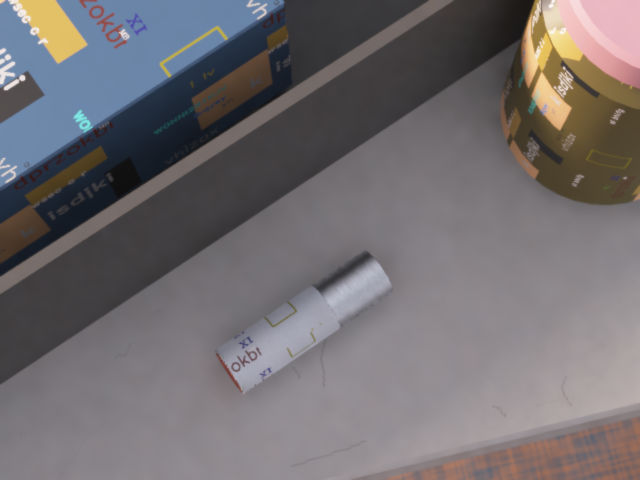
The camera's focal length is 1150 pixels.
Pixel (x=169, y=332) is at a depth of 41.7 centimetres.
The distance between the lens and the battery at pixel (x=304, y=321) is 40.1 centimetres.
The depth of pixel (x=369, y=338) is 41.7 centimetres.
